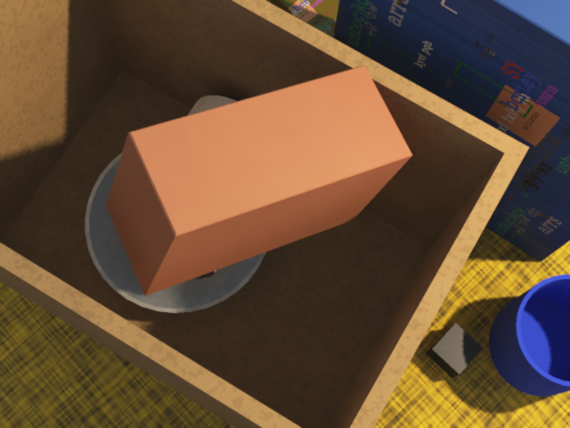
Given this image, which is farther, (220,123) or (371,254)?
(371,254)

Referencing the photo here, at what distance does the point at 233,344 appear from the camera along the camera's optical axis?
686 mm

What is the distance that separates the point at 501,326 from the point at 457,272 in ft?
0.65

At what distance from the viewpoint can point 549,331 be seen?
2.279 feet

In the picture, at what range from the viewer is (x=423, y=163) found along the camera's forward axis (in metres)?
0.57

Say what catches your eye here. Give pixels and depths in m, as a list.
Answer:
- block [454,350]: 0.666 m

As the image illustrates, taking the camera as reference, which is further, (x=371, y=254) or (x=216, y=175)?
(x=371, y=254)

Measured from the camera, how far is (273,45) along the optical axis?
0.54 meters

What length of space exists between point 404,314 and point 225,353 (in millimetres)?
180

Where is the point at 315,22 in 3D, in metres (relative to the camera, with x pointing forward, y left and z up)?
(0.682, -0.022, 0.140)

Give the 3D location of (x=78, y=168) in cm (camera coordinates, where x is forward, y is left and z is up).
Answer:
(71.8, 15.9, 3.5)

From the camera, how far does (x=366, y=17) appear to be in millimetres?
547

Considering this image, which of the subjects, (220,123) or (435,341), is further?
(435,341)

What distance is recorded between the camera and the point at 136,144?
0.45 meters

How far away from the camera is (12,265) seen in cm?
47.6

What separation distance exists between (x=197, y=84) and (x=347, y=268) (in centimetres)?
17.7

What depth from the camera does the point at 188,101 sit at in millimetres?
721

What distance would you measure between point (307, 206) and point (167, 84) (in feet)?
0.84
